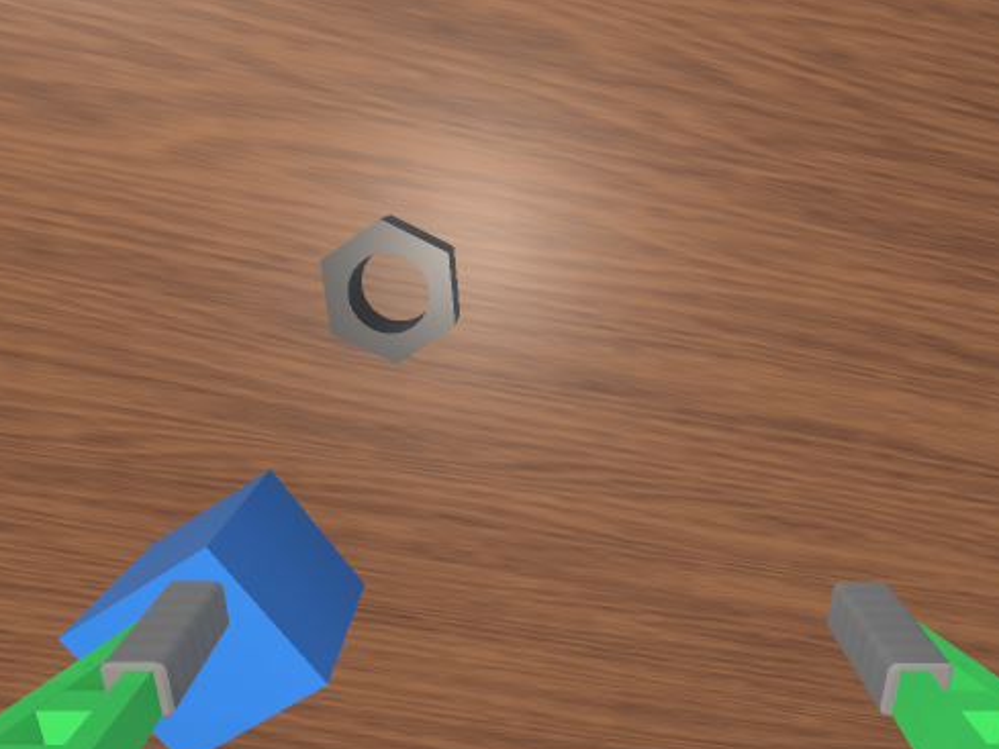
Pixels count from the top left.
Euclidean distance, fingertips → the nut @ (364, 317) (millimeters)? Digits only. 73
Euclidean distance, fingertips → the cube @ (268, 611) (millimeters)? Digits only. 62
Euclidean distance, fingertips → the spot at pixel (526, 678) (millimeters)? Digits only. 92
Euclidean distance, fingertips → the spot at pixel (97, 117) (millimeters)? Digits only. 131
